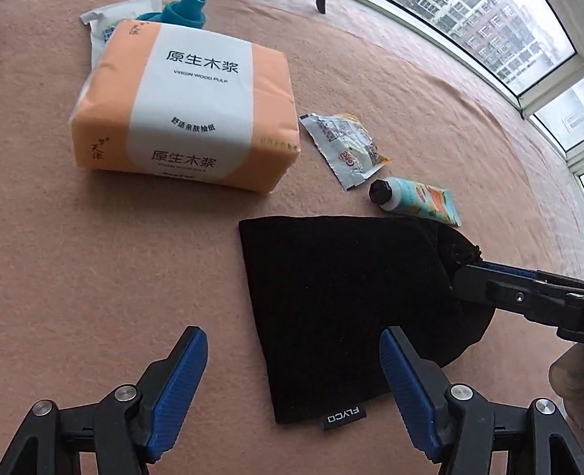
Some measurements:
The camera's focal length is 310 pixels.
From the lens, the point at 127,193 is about 141 millimeters away.
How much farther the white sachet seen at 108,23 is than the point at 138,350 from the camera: 45 millimeters.
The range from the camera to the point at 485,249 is 268 millimeters.
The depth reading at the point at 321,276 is 156 millimeters.
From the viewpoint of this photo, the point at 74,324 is 107 millimeters away.
